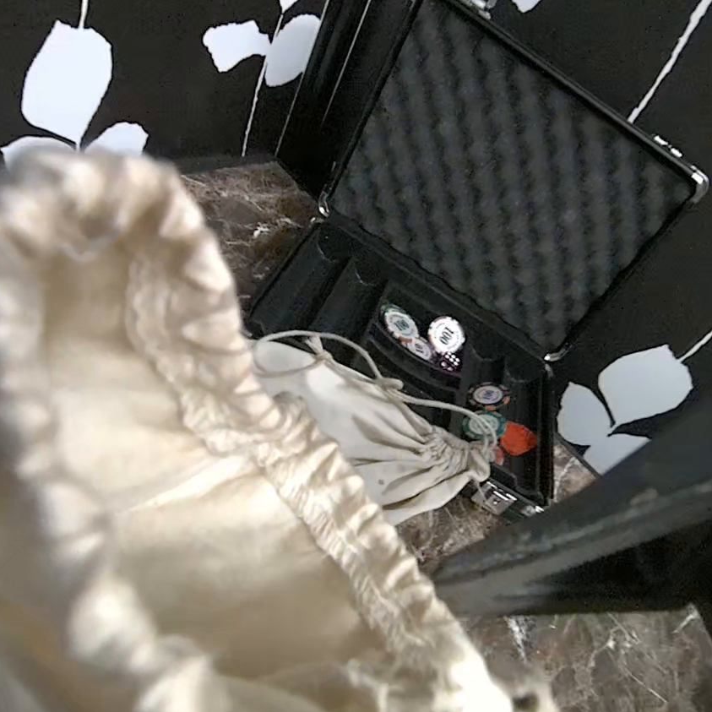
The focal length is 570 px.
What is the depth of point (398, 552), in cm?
11.1
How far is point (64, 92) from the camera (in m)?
0.482
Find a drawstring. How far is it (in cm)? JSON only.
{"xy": [485, 426], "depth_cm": 52.6}
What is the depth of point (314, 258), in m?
0.579
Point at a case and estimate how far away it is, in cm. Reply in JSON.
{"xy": [502, 200], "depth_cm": 55.6}
